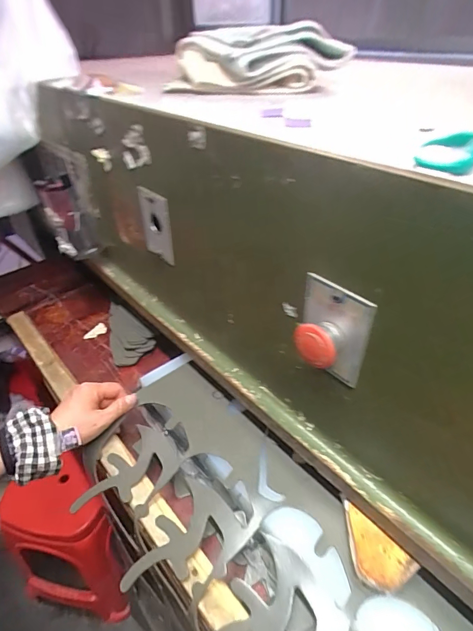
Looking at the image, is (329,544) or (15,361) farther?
(15,361)

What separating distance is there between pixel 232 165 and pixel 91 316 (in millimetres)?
497

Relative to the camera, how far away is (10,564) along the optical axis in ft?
3.885

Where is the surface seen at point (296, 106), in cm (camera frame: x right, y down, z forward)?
(7.7, -26.7, 48.4)

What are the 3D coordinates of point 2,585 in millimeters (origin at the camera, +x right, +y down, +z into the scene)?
(-705, 816, 1141)

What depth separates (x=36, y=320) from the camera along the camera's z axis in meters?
0.727

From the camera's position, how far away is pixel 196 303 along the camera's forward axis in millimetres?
518

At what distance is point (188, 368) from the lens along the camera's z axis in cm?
55.3

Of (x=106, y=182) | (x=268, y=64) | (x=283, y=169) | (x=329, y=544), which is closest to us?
(x=283, y=169)

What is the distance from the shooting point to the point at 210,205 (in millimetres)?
381

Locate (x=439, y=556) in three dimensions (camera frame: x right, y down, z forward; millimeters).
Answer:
(167, 199, 313)

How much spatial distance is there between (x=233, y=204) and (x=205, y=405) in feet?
0.897

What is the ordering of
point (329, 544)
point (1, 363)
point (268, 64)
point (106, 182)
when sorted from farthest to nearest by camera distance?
point (1, 363) → point (106, 182) → point (268, 64) → point (329, 544)

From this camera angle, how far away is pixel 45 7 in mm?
530

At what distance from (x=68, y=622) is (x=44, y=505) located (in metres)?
0.431

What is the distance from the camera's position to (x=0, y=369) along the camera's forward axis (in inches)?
48.61

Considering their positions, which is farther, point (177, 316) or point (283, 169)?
point (177, 316)

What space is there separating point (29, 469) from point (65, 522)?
60.8 centimetres

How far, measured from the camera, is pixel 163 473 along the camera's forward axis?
44.1 centimetres

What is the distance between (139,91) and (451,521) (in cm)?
56.8

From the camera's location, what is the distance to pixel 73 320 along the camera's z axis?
715 mm

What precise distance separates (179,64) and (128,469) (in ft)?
1.759

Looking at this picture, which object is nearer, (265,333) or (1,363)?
(265,333)
